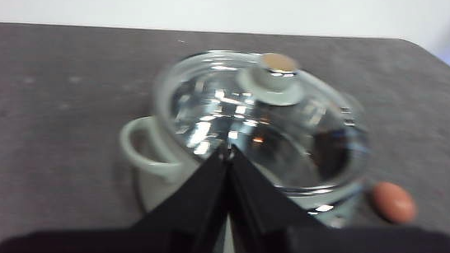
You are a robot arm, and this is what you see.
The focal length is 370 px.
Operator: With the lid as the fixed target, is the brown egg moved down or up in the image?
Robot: Up
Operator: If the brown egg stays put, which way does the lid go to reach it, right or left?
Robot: Right
